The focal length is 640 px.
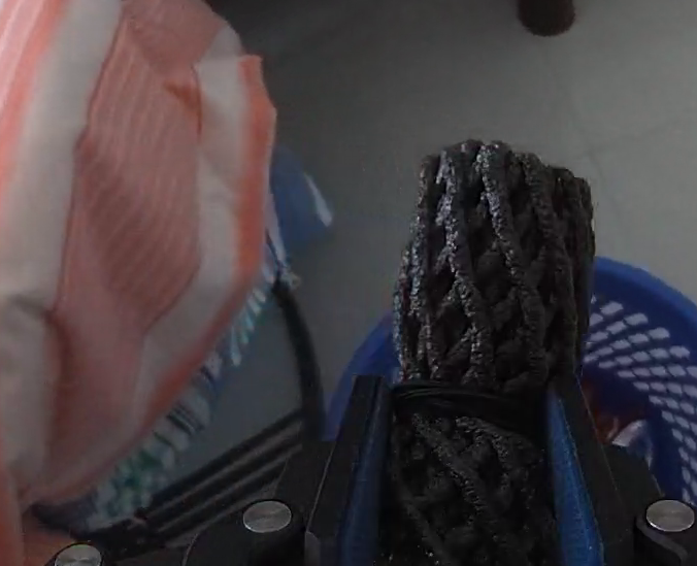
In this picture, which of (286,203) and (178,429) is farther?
(286,203)

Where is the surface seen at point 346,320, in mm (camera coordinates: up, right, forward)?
(-38, -2, 653)

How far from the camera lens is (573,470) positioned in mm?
89

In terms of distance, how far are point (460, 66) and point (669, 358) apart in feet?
1.612

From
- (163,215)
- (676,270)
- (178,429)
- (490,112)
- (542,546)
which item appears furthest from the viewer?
(490,112)

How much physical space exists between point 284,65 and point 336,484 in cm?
81.0

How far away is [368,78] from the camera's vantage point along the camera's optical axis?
0.772 metres

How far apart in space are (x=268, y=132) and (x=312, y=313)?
35.3 cm

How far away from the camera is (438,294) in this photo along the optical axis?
12.1 centimetres

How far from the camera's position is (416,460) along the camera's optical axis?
4.20 inches

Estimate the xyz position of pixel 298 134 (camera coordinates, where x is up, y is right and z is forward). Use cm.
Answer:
(18.1, -6.4, 77.0)

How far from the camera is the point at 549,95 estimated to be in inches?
26.80

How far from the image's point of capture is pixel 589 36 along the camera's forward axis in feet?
2.282

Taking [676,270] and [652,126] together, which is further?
[652,126]

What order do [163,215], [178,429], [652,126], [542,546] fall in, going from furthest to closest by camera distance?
[652,126]
[178,429]
[163,215]
[542,546]

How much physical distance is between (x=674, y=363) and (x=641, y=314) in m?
0.044

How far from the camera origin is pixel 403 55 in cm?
77.0

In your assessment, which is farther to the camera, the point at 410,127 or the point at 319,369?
the point at 410,127

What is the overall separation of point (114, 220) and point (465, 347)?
176 mm

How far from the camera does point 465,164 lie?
0.124 meters

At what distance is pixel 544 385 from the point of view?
0.112 meters

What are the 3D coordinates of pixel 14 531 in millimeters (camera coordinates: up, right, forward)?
(-88, -121, 192)

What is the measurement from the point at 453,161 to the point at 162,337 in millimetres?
198
